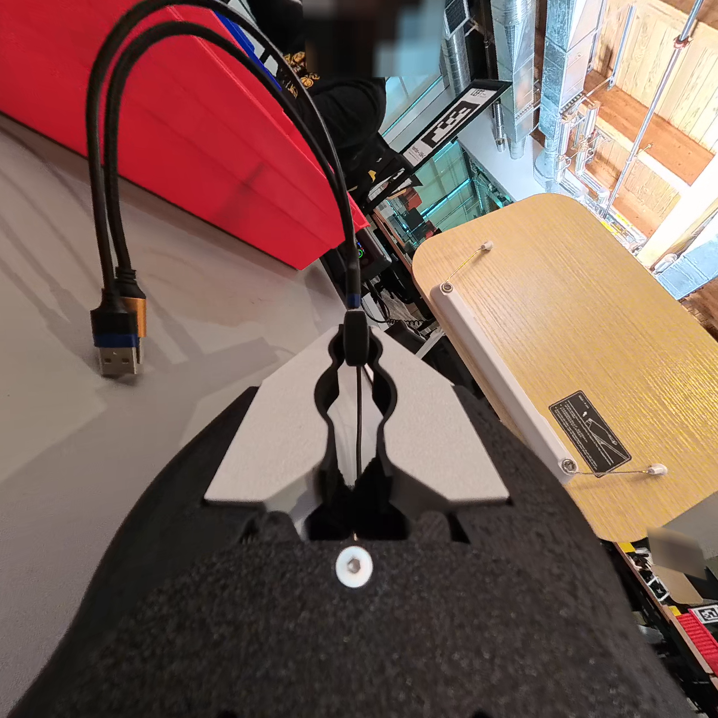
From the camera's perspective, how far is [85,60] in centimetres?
15.5

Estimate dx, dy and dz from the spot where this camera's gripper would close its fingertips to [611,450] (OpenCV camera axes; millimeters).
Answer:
(229, 97, 119)

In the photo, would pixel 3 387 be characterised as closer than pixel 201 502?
No

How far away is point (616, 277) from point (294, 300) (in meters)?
0.354

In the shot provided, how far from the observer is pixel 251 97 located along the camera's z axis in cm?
19.6

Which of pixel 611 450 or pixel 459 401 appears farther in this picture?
pixel 611 450

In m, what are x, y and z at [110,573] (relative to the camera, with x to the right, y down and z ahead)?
(-0.043, 0.037, 0.052)

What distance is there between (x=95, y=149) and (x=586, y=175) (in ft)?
18.495

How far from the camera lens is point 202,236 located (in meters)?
0.253

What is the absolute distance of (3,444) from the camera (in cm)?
9.5

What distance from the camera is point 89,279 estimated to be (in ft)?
0.491

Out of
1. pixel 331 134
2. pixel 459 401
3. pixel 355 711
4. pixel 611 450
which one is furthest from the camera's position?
pixel 331 134

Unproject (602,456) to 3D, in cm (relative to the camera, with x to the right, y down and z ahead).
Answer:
(21.8, 8.8, 27.0)

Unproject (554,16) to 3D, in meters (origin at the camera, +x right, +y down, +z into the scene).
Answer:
(1.735, -3.040, 2.675)

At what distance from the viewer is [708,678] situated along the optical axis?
5.000 ft

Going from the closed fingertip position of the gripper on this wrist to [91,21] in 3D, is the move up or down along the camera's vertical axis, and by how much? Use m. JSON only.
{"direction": "up", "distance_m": 0.146}

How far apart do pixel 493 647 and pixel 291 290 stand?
33.2 cm

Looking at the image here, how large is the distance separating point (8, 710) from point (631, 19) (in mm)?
4869

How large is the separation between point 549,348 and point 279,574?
332 millimetres

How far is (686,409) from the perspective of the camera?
282 mm

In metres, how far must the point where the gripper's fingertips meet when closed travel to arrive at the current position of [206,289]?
0.133

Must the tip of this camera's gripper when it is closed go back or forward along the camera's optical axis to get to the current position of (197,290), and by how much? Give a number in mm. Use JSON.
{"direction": "forward", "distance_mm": 58}

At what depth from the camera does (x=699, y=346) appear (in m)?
0.302

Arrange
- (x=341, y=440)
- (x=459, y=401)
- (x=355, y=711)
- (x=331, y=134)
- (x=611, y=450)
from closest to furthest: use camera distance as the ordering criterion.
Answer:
(x=355, y=711)
(x=459, y=401)
(x=341, y=440)
(x=611, y=450)
(x=331, y=134)

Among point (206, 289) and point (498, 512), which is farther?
point (206, 289)

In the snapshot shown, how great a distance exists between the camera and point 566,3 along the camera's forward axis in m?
2.500

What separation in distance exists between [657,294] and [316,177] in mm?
374
